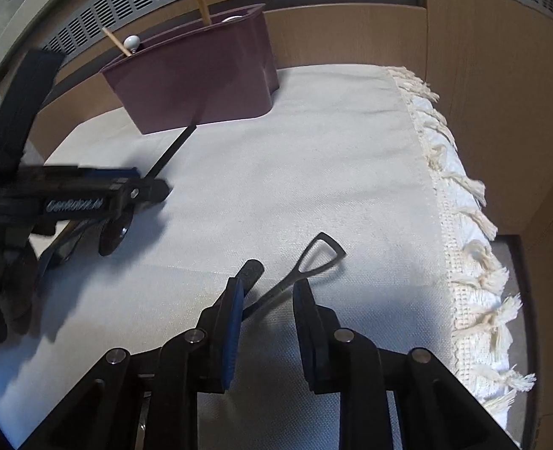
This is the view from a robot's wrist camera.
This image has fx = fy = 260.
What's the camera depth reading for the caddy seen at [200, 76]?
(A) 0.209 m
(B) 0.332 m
A

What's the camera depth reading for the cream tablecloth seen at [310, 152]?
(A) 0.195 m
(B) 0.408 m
A

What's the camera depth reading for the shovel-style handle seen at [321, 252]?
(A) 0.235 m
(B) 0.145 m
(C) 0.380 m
B

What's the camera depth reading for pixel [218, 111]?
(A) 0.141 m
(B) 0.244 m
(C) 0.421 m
B

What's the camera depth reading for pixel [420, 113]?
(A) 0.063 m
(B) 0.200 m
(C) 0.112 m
B

